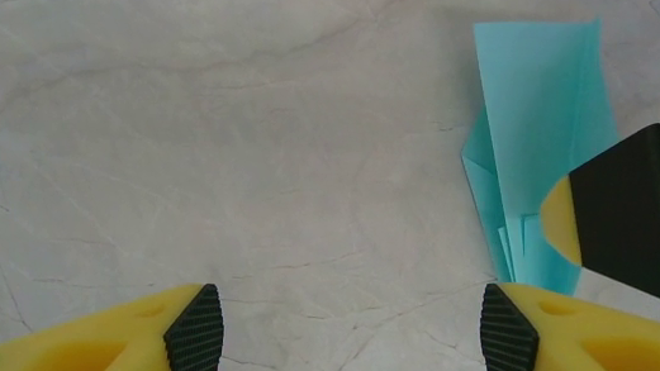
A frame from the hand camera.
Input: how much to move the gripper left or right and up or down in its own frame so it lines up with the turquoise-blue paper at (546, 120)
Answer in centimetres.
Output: 10.4 right, 4.1 down
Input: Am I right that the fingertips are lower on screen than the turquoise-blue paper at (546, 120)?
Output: yes
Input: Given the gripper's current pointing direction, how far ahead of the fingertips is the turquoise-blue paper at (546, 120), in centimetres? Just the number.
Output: 16.5
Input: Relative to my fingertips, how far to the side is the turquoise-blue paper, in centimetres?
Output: 10.4 right
